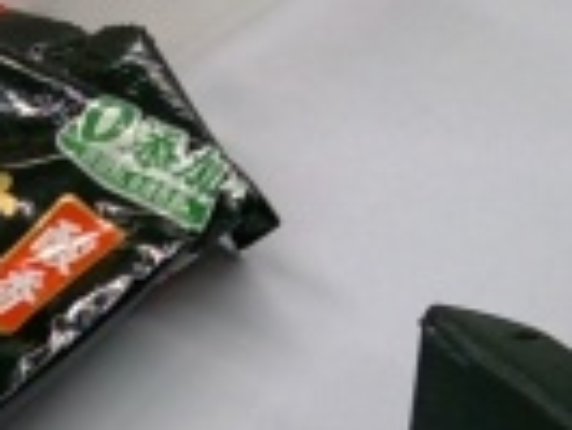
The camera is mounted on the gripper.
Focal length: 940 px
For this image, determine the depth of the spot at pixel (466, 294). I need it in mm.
218 mm
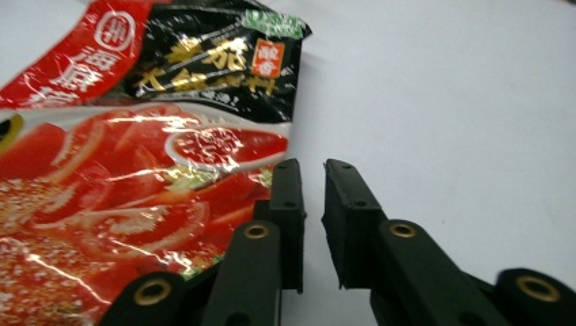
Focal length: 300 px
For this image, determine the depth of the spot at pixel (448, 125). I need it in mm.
192 mm
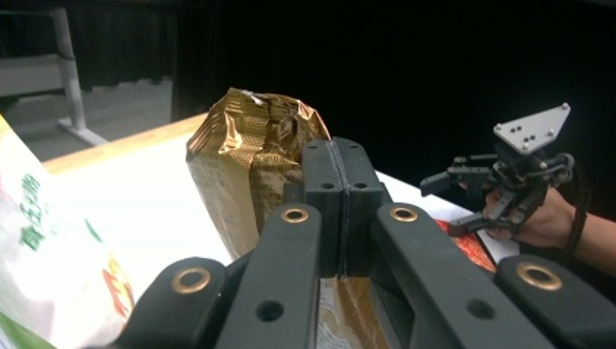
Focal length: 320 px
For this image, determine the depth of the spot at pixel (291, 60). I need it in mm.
1231 mm
